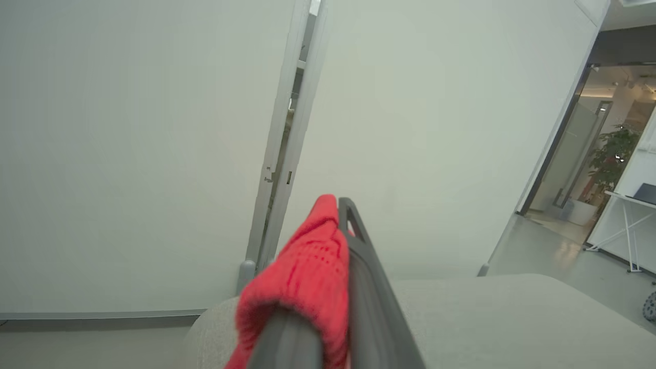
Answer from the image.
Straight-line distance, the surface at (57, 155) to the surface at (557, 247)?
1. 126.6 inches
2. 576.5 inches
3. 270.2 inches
1
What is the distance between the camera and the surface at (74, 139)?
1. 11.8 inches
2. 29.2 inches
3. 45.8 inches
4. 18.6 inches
4
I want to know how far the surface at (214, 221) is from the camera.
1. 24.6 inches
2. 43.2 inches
1
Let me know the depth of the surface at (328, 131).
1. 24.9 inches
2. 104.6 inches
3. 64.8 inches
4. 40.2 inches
1
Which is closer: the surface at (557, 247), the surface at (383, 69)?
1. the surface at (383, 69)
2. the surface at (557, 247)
1
